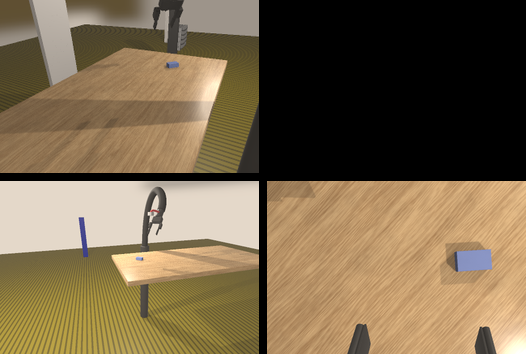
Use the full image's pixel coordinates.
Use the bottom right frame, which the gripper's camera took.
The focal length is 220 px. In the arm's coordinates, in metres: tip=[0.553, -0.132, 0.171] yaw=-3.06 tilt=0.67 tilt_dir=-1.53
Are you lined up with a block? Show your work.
Block: pixel (473, 260)
Going straight down, the gripper lands at: (419, 296)
Gap right in the image ≈ 0.073 m
Gap up in the image ≈ 0.052 m
Image right, in the arm's axes = (cos(yaw), sin(yaw)) = (cos(-3.06), sin(-3.06)) = (-0.997, -0.082)
Image up, in the arm's axes = (-sin(yaw), cos(yaw)) = (0.082, -0.997)
Move = gap right × image right + gap up × image up = 0.073 × (-0.997, -0.082) + 0.052 × (0.082, -0.997) = (-0.069, -0.058) m
Target = tip + move = (0.553, -0.132) + (-0.069, -0.058) = (0.484, -0.190) m
Length of the move = √((-0.069)² + (-0.058)²) = 0.090 m
Lined up (within 0.02 m)? 0.090 ≥ 0.02, so no
